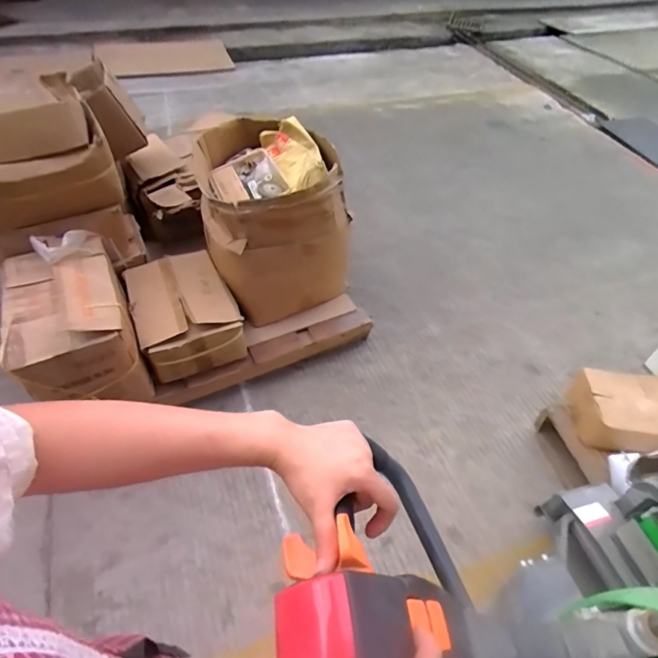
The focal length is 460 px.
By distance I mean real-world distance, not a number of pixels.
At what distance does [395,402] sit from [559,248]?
4.006 feet

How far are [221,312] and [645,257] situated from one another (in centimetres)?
207.5

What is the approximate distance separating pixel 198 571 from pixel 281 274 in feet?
3.026

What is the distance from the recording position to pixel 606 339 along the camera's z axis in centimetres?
183.1

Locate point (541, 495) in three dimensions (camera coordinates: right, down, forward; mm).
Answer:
(658, 515, 1415)

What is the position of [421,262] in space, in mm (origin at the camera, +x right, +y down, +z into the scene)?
(458, -328, 2275)

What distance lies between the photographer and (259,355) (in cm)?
163.7

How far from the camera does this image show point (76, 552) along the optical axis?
49.88 inches

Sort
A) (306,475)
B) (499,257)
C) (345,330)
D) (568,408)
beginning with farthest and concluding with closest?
(499,257)
(345,330)
(568,408)
(306,475)

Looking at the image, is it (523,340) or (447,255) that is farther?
(447,255)

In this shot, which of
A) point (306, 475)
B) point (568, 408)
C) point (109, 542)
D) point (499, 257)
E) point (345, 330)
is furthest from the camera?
point (499, 257)

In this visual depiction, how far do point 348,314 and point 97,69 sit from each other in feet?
4.344

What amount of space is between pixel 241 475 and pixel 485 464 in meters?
0.792

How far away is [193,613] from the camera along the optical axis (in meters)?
1.192

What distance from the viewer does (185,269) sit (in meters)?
1.568

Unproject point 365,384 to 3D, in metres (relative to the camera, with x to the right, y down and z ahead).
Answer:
(0.134, 0.202, 1.662)

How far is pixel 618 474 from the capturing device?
126.2 cm

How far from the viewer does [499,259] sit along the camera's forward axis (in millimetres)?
2152

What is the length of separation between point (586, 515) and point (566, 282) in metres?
1.198

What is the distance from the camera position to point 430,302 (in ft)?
6.545

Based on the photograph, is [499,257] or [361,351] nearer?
[361,351]

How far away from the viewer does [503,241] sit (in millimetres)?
2209

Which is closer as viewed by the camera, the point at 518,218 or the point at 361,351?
the point at 361,351
